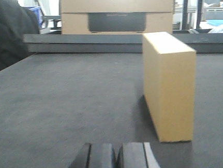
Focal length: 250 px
Seen from the camera, of the point at 52,82 and the narrow box seen at 169,84 the further one is the point at 52,82.
Judging by eye, the dark panel seen at 117,22 is 102.4 centimetres from the camera.
Comparing the point at 136,131 and the point at 166,15, the smaller distance from the camera belongs to the point at 136,131.
The real-world distance between the point at 166,15 and the dark panel seen at 117,22 is approximately 19.4 centimetres.
Going straight from the point at 36,61 to the point at 154,24 covers 48.2 centimetres.
In camera coordinates, the point at 154,24 has a depth of 101.8 centimetres.
